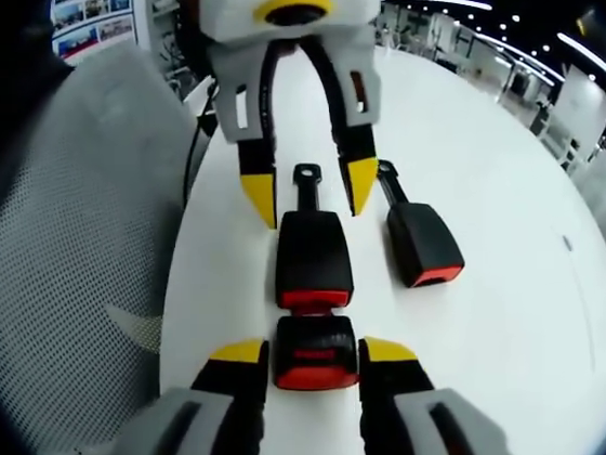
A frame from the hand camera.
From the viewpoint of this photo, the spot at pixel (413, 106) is 40.3 centimeters away.
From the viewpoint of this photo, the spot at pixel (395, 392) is 6.0 centimeters away.
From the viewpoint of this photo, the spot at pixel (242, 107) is 34.8 centimeters away.
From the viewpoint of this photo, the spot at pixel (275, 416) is 11.1 centimeters away.
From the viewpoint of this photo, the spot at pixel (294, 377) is 10.6 centimeters away.
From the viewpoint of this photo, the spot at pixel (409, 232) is 16.7 centimeters away.
